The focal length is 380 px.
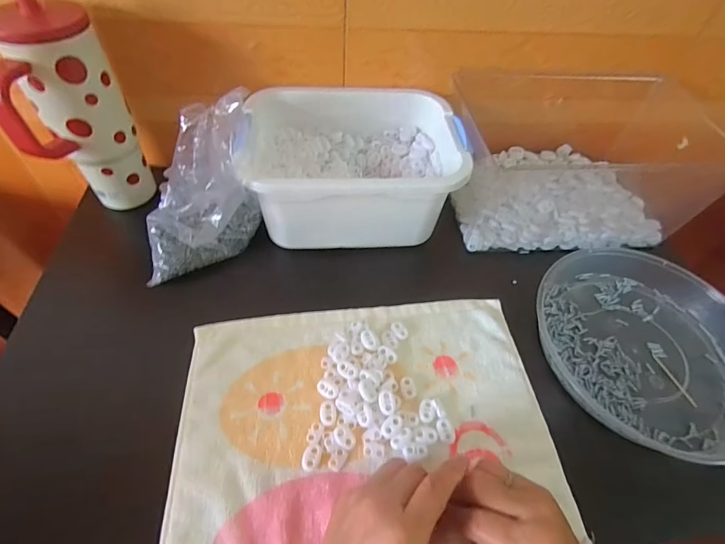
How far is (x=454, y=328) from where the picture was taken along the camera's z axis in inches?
16.56

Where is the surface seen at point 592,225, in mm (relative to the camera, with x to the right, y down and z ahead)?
(301, -61, 502)

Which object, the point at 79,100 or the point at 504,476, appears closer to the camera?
the point at 504,476

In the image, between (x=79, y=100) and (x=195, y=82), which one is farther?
(x=195, y=82)

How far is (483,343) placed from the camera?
412mm

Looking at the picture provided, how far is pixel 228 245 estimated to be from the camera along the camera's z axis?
460 mm

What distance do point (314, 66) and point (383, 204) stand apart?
0.208 meters

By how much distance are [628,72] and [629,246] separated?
0.258 metres

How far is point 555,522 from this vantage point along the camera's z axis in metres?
0.260

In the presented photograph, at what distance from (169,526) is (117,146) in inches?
15.55

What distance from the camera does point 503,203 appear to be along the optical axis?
0.530 m

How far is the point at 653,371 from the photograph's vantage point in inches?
16.05

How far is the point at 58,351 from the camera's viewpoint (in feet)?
1.271

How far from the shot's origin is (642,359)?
0.415 m

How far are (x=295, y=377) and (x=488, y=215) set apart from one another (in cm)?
32.8

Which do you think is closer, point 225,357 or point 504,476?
point 504,476

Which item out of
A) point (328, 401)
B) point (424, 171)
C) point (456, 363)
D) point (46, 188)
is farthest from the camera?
point (46, 188)

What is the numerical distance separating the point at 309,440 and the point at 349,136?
0.384 meters

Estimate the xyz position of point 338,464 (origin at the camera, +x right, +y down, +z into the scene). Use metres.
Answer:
(-0.020, 0.166, 0.331)

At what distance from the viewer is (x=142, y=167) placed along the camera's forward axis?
48.9 centimetres

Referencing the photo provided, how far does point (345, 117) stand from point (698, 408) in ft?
1.709

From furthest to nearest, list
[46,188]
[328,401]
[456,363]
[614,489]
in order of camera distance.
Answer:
[614,489], [46,188], [456,363], [328,401]

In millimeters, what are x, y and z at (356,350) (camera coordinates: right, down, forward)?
(-6, 80, 391)
